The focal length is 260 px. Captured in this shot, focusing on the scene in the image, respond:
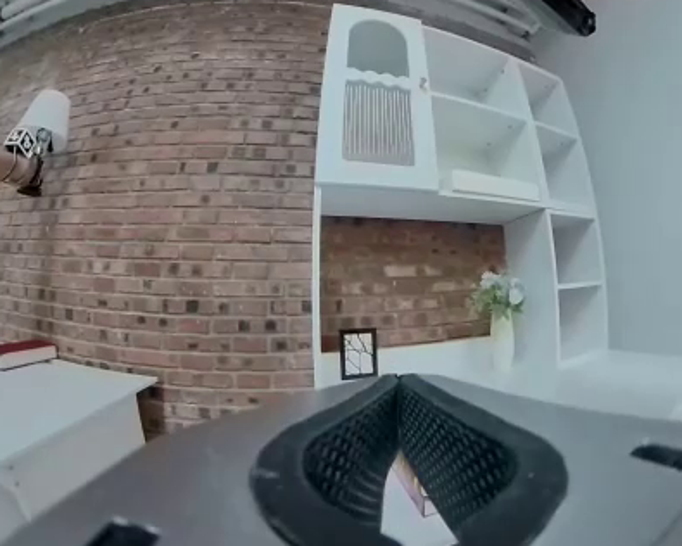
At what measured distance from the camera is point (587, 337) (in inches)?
28.30

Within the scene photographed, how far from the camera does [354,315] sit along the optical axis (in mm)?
888

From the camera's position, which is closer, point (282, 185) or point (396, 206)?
point (396, 206)

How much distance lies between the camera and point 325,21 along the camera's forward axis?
955 mm

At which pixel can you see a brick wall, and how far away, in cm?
(182, 189), 85.9 cm

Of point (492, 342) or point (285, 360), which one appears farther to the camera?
point (285, 360)

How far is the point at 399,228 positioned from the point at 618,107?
129.0 centimetres

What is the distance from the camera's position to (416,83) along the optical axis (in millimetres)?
611

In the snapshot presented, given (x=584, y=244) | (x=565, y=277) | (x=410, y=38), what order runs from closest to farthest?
(x=410, y=38), (x=584, y=244), (x=565, y=277)

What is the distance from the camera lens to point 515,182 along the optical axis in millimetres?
638

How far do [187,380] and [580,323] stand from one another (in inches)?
57.39

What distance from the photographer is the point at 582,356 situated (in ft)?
2.154

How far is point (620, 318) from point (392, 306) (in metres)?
1.125

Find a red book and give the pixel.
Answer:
(16,355)

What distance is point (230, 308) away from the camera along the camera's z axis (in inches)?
33.75

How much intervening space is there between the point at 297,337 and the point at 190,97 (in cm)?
101.2

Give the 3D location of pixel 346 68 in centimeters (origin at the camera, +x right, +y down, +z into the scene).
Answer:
(-0.8, -55.6, 59.5)

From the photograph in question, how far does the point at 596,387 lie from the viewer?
47.4 centimetres

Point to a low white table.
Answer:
(26,403)

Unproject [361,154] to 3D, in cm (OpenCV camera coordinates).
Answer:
(4.3, -28.4, 58.6)
